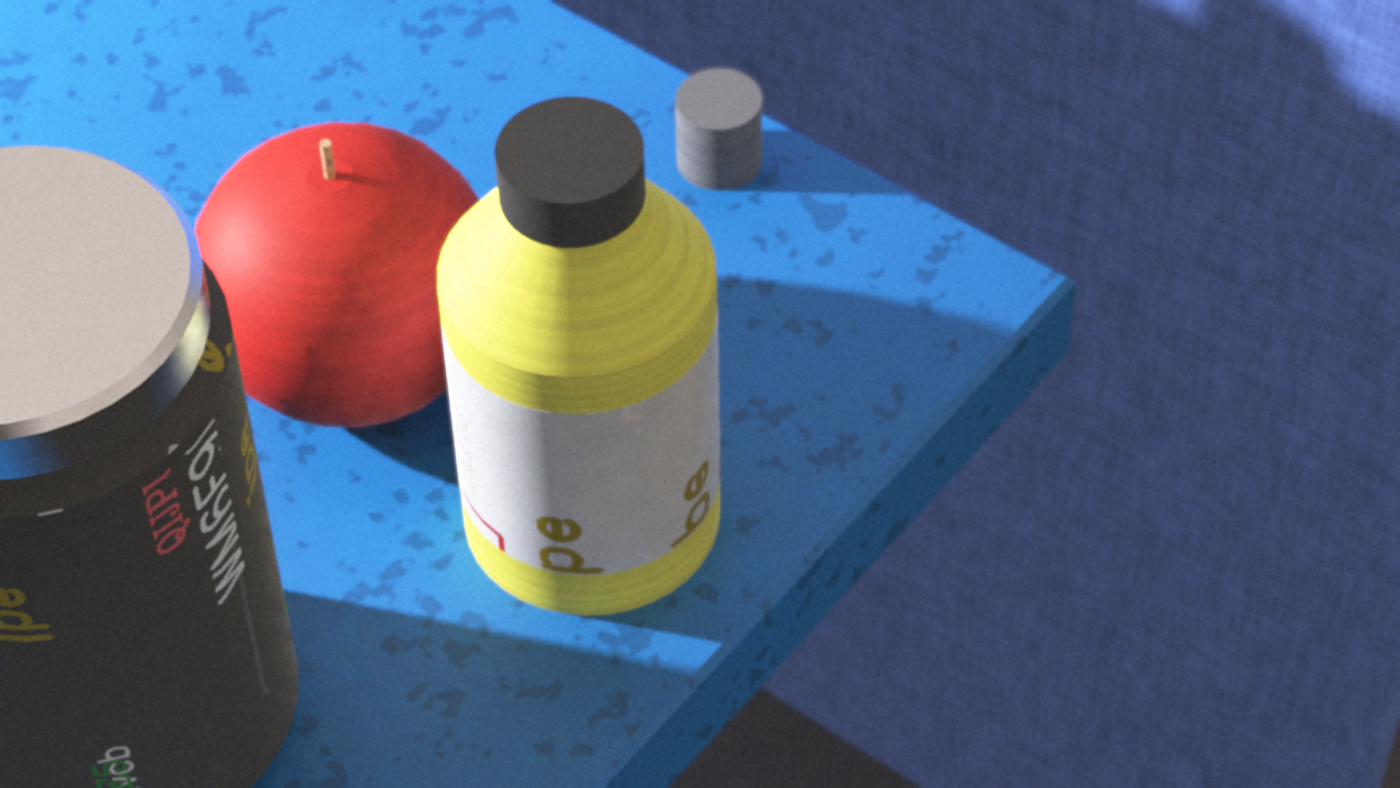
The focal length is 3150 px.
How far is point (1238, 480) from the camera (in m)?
1.262
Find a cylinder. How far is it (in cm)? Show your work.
Location: (719, 129)
Edge pixels: (718, 68), (718, 190)
Apparent span = 190 − 68 = 122 px
Actual span ≈ 3.0 cm
Distance from the camera = focal length × actual span ÷ apparent span = 3150 × 3.0 ÷ 122 = 77.5 cm
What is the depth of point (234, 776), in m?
0.657
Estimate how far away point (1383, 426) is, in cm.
118.5
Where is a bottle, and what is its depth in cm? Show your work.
Location: (583, 367)
Edge pixels: (446, 359), (717, 351)
Apparent span = √((717 − 446)² + (359 − 351)²) = 271 px
Actual span ≈ 5.7 cm
Distance from the camera = focal length × actual span ÷ apparent span = 3150 × 5.7 ÷ 271 = 66.3 cm
